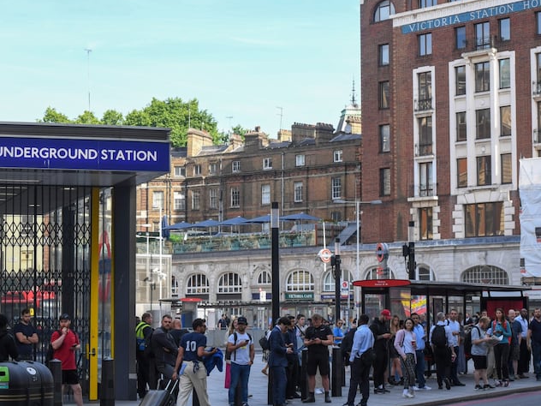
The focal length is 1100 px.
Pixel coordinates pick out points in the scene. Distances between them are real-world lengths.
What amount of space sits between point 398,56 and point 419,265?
14749mm

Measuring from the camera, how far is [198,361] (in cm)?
1796

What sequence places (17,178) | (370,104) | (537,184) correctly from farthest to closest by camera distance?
(370,104), (537,184), (17,178)

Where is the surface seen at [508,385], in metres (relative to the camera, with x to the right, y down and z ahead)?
(5.80, 4.44, 26.91)

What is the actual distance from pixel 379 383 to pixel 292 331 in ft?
11.2

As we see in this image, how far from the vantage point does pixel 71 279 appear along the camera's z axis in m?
21.2

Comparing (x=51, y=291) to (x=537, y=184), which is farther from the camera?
(x=537, y=184)

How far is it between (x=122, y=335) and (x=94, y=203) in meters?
2.69

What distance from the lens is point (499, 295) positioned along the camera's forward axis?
34911 mm

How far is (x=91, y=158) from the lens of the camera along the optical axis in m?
19.6

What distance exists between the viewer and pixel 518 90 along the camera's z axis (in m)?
70.6

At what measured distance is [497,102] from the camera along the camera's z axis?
71.5 meters

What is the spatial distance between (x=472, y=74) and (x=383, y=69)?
789cm

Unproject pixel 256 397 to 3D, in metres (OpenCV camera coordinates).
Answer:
(-0.30, 4.16, 23.41)

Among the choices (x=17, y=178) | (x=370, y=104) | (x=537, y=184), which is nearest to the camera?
(x=17, y=178)

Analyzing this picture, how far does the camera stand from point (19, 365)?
43.1 ft

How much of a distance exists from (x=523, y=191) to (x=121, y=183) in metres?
48.8

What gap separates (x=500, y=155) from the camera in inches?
2814

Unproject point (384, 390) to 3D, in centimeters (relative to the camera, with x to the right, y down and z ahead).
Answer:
(255, 418, 2457)

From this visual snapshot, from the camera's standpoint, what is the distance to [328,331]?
74.3 feet

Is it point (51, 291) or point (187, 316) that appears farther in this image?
point (187, 316)

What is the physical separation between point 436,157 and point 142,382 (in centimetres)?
5409

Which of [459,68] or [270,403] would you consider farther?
[459,68]
